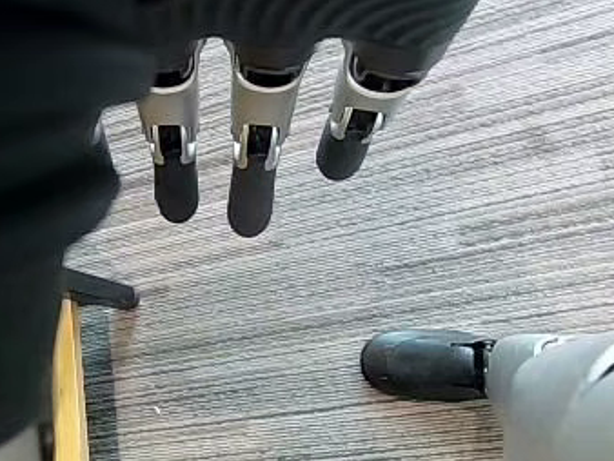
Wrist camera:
**What's the distance from my viewpoint to the spot at (591, 138) in inches?**
Approx. 22.0 in.

**In this picture, how far from the camera is the spot at (244, 227) in inches?**
Approx. 8.6 in.

**what depth is the spot at (576, 158) at
Answer in inches.**
Approx. 22.0 in.

**By how much does the camera's distance to the spot at (598, 360) exceed its distance to the spot at (262, 31) in inches?**
Approx. 5.9 in.

**How far from the camera would you say the spot at (17, 356) is in inches?**
Approx. 2.0 in.

